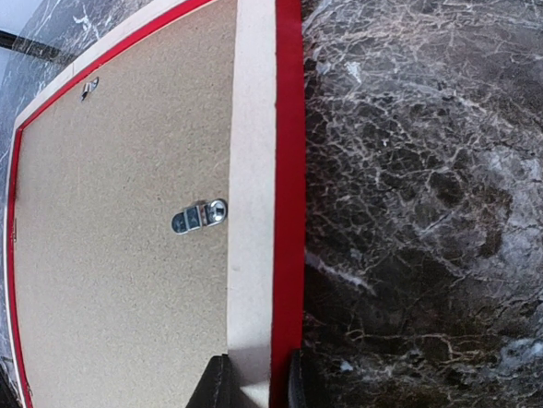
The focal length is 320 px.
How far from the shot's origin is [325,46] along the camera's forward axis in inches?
3.99

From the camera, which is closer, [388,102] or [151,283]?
[388,102]

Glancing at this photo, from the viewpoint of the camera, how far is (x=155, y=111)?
131 mm

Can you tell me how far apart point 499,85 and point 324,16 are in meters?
0.066

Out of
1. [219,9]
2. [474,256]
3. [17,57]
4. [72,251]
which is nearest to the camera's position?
[474,256]

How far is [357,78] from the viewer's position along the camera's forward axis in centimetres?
9.5

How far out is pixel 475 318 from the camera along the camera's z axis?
0.072 metres

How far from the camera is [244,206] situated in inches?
3.60

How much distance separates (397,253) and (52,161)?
23.0 centimetres

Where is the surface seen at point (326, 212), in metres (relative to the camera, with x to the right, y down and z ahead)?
(0.017, 0.003, 0.098)

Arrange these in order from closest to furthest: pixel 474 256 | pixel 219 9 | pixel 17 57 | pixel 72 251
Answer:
pixel 474 256
pixel 219 9
pixel 72 251
pixel 17 57

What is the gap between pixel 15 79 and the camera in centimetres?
38.7

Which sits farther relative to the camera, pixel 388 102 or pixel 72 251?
pixel 72 251

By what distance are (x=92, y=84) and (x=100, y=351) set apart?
0.161 meters

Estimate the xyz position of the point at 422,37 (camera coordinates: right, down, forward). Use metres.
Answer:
(0.049, -0.053, 0.084)

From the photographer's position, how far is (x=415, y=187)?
0.084m

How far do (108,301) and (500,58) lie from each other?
0.630 ft

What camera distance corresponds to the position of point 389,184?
8.8 cm

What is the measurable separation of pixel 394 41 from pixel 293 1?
42mm

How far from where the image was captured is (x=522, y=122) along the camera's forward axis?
2.68 inches

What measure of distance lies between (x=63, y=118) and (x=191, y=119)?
140mm

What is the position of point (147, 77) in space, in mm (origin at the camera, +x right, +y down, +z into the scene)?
(-60, -62, 137)

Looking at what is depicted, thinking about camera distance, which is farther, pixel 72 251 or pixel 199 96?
pixel 72 251
